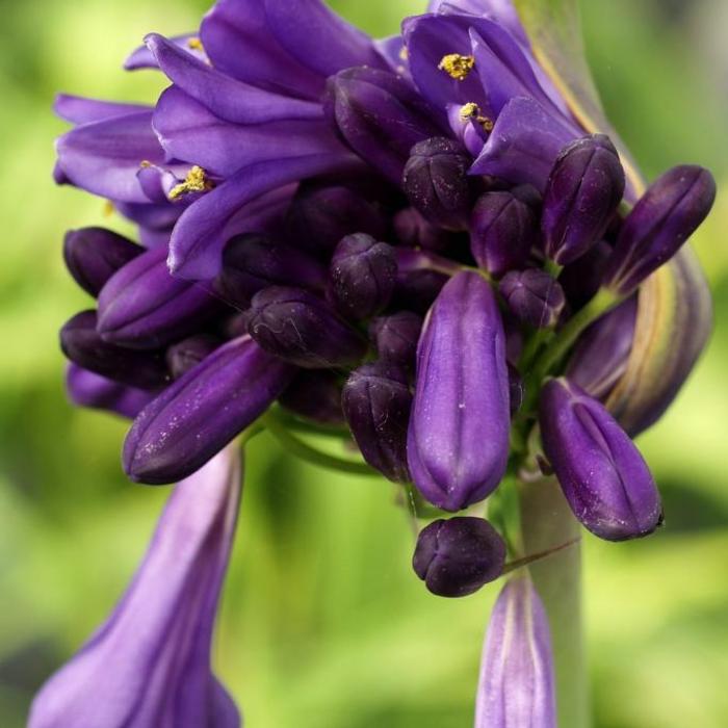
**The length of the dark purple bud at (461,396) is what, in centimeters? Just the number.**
2.2

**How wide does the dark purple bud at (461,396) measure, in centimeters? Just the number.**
0.9

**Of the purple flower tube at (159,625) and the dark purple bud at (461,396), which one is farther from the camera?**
purple flower tube

